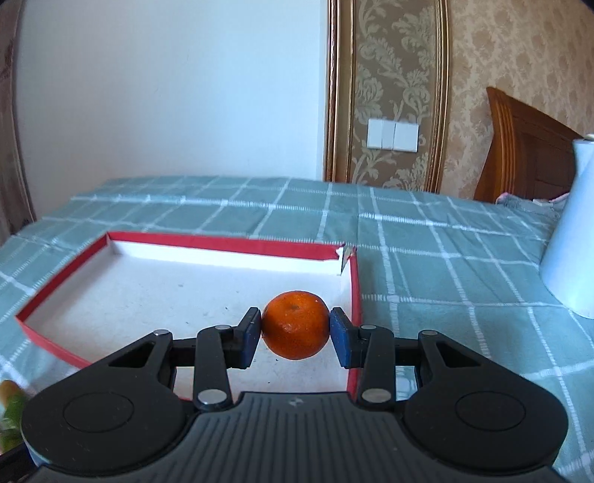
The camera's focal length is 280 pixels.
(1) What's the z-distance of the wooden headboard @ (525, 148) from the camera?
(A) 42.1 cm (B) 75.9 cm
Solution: (B) 75.9 cm
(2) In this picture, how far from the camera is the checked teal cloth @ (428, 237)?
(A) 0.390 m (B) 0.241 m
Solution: (A) 0.390 m
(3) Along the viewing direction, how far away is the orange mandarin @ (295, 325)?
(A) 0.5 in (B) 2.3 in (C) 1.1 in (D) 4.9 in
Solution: (D) 4.9 in
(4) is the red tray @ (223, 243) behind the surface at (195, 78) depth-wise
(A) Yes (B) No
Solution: (B) No
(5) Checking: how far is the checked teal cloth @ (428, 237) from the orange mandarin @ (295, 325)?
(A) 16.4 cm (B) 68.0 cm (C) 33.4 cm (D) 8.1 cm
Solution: (C) 33.4 cm
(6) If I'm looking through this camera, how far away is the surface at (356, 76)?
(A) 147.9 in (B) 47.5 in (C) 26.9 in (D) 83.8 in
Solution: (C) 26.9 in
